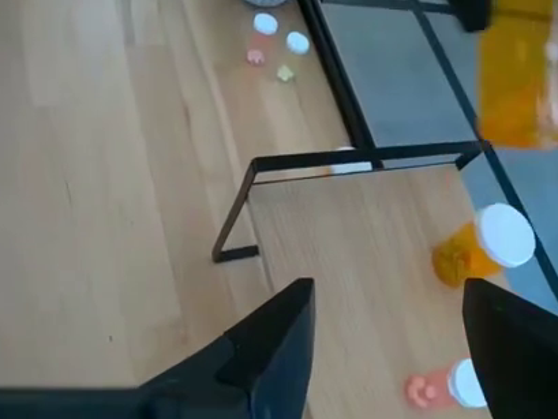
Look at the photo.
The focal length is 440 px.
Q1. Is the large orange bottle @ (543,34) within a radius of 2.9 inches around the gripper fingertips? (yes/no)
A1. no

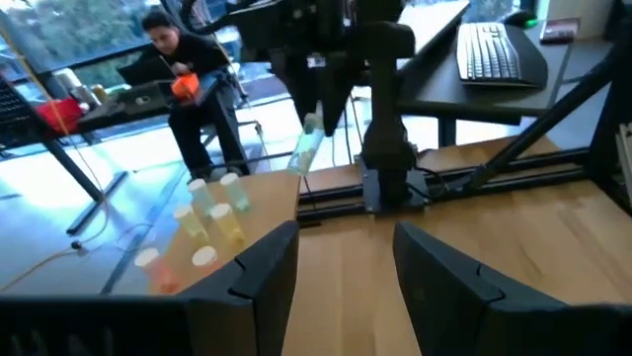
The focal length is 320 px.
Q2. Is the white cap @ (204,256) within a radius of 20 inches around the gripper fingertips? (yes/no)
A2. yes

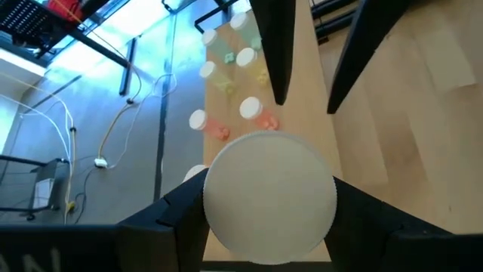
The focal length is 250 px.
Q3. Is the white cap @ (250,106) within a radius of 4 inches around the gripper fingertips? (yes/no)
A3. no

